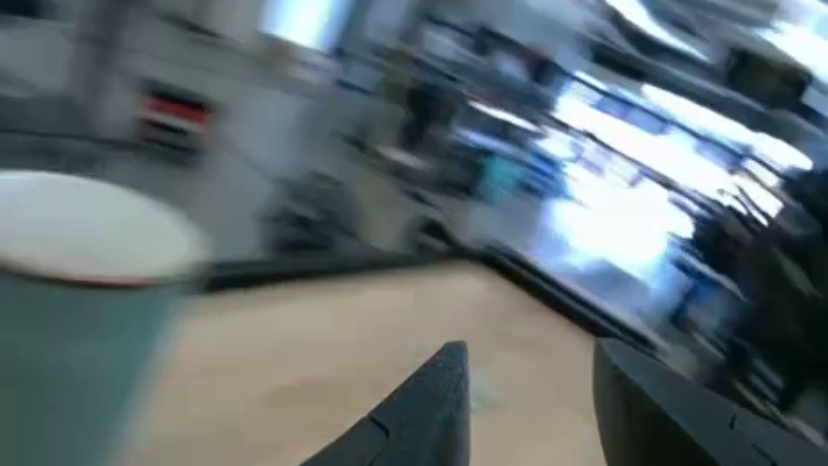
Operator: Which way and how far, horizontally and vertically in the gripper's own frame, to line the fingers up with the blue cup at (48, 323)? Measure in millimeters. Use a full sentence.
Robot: To line the gripper up with the blue cup at (48, 323) in its own frame, it should move 168 millimeters to the left and 39 millimeters down.
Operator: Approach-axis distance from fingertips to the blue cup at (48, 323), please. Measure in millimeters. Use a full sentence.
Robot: Along the gripper's pointing direction, the blue cup at (48, 323) lies ahead of the fingertips by 92 millimeters.
